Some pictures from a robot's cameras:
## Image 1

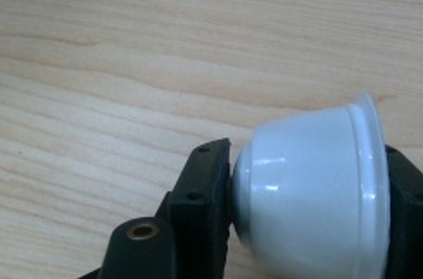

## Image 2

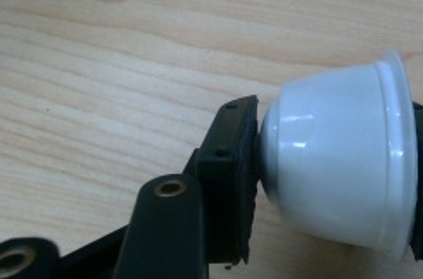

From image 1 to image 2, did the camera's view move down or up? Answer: down
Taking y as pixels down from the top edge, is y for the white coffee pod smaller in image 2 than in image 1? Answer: yes
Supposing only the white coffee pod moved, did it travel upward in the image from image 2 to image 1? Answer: no
